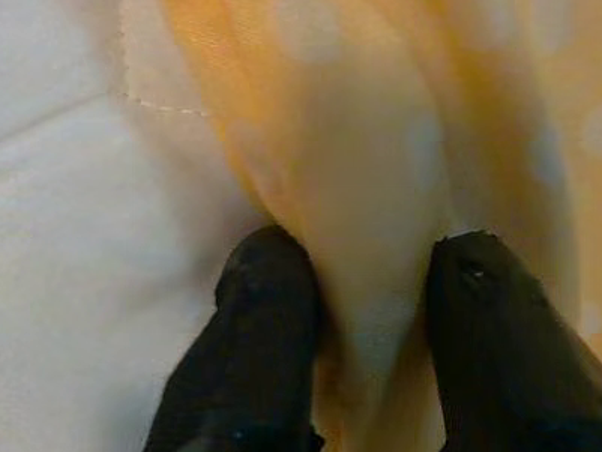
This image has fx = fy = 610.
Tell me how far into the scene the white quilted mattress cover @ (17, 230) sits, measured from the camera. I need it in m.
0.093 m
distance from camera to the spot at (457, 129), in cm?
8.9 cm
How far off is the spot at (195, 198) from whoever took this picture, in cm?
9.3 cm
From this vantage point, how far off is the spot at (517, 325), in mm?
69 mm
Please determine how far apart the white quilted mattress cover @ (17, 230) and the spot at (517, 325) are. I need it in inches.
2.8 in
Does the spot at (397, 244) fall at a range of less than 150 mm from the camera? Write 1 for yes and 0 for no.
1
